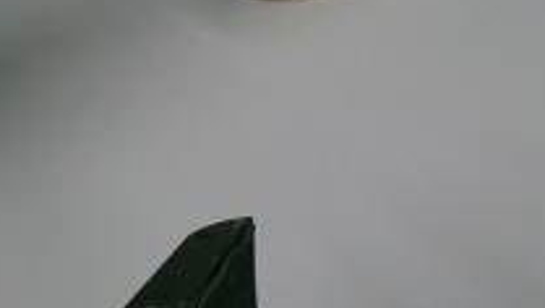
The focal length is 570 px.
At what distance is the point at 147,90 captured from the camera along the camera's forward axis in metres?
0.36

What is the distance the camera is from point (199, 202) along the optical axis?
27.5 centimetres

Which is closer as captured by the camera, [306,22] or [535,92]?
[535,92]

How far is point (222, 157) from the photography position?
0.966 ft

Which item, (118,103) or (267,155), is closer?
(267,155)

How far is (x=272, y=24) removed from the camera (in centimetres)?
37.8

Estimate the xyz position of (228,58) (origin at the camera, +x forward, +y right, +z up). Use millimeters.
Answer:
(363, -25, 57)

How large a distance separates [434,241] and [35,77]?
312 millimetres

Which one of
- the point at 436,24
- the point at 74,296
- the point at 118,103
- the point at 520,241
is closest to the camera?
the point at 520,241

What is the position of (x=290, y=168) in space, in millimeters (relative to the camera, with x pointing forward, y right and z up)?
(272, 10, -7)

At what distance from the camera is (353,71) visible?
0.31 metres

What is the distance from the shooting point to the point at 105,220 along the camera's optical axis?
287mm

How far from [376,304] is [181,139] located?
15.5 cm

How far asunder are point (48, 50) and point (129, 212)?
0.21 metres

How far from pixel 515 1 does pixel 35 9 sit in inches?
14.82

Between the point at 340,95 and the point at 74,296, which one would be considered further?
the point at 340,95

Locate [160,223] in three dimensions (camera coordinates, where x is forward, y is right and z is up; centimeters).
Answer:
(27.3, -5.1, -3.3)

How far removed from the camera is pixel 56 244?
0.936 feet

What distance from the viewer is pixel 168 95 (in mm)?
352

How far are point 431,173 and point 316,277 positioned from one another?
69mm

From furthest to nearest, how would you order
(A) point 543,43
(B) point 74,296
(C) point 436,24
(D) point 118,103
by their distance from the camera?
1. (D) point 118,103
2. (C) point 436,24
3. (A) point 543,43
4. (B) point 74,296

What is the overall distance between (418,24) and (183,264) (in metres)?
0.28

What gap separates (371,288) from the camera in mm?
208
